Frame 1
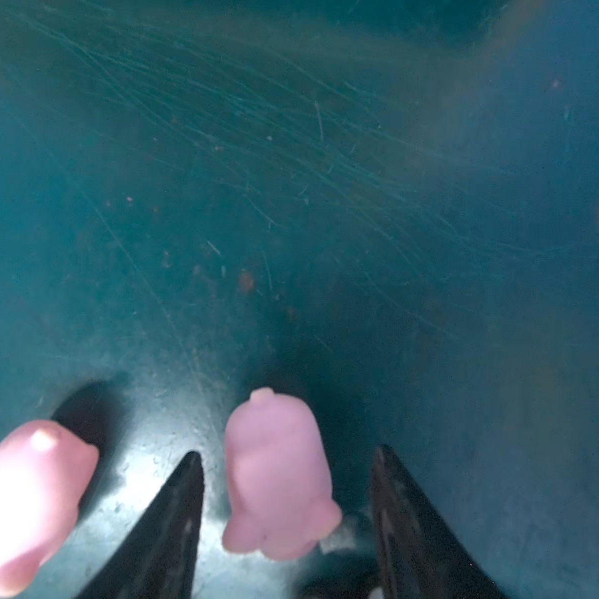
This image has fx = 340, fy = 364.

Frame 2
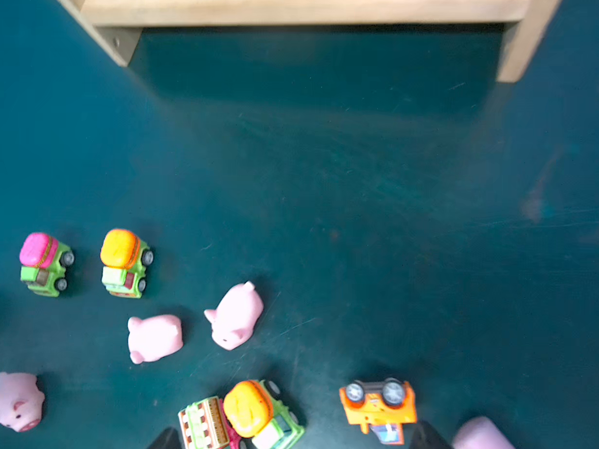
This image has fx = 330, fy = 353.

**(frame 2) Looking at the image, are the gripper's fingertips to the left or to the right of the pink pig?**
right

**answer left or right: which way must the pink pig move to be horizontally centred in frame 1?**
right

